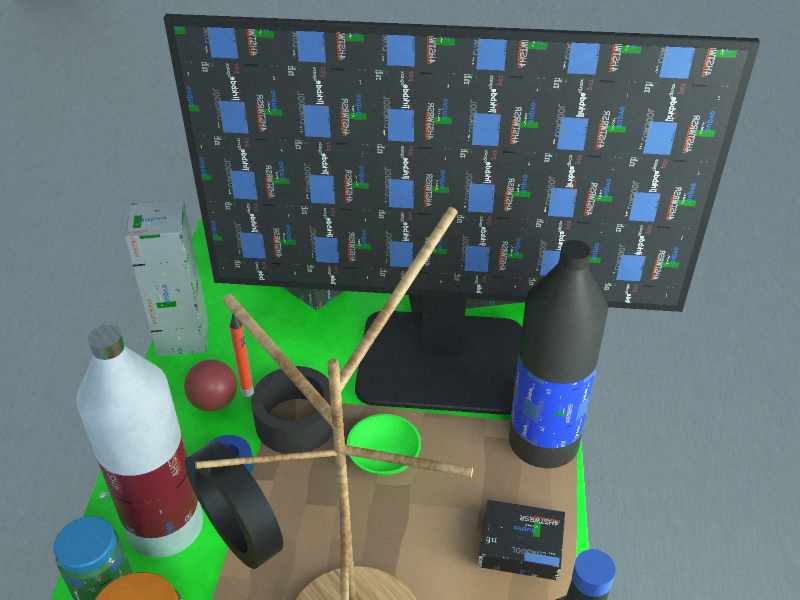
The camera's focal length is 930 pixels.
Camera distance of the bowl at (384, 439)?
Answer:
115cm
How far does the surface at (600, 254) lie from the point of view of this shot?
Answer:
109cm
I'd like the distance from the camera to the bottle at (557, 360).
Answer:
99cm
